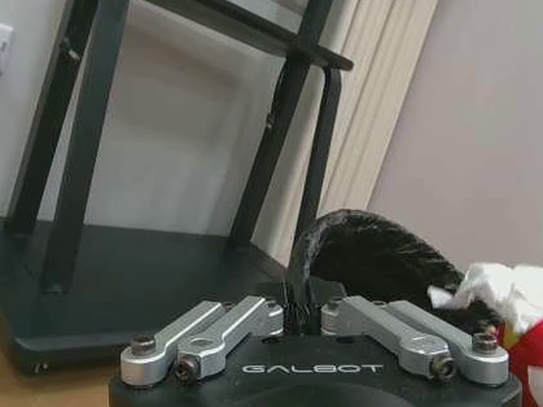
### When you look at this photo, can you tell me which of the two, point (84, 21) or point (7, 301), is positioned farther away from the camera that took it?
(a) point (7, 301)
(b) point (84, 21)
(b) point (84, 21)

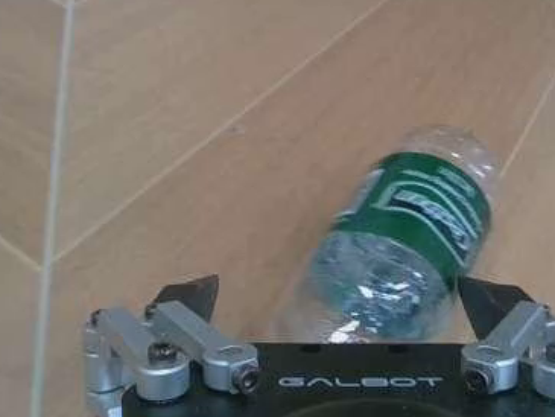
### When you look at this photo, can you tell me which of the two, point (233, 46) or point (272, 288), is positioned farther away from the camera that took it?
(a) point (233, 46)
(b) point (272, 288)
(a) point (233, 46)

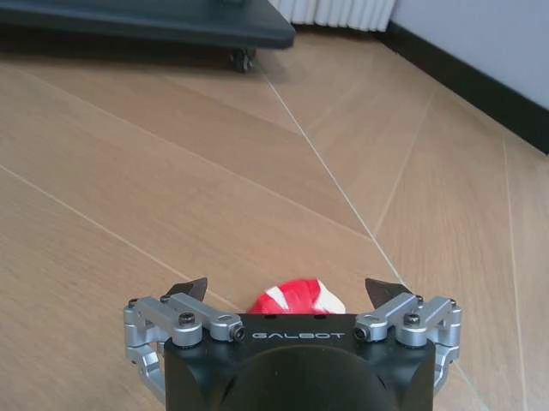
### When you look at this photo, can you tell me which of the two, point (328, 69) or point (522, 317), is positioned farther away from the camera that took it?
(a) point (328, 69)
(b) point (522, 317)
(a) point (328, 69)

